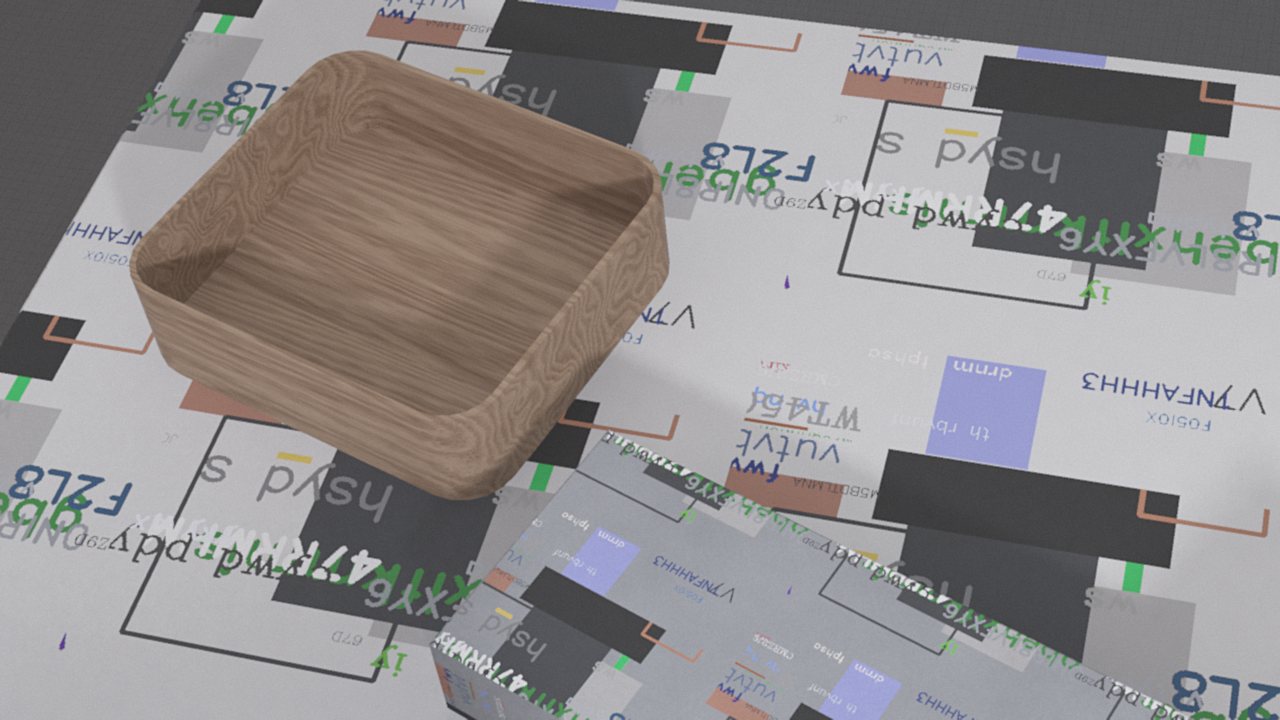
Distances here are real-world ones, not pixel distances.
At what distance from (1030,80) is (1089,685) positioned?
253 mm

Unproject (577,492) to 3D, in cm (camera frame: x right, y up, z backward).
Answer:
(-1.7, -3.6, -58.0)

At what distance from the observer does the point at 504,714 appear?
0.557 meters

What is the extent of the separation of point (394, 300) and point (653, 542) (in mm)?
146

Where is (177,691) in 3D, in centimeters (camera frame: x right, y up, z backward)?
(-12.6, -9.0, -59.0)

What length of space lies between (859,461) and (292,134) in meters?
0.215

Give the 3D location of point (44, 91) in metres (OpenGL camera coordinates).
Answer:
(-0.520, 0.235, -1.890)

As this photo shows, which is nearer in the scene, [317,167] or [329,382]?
[329,382]

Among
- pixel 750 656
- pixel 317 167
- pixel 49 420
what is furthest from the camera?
pixel 317 167

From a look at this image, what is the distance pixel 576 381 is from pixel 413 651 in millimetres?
98

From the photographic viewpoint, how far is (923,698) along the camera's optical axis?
53.1 centimetres

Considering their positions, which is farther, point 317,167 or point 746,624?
point 317,167

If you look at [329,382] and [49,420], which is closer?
[329,382]

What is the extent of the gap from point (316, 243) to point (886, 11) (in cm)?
124.7

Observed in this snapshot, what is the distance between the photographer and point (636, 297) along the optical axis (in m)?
0.655

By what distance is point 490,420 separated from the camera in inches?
23.71

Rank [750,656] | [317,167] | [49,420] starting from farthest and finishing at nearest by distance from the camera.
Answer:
[317,167] → [49,420] → [750,656]

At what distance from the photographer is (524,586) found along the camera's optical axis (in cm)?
56.2

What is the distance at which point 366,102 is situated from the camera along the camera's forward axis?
711 mm

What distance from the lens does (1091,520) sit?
0.601 metres

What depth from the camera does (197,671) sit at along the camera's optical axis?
0.593 meters

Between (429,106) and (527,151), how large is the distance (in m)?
0.038

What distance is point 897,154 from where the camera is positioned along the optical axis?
0.698m
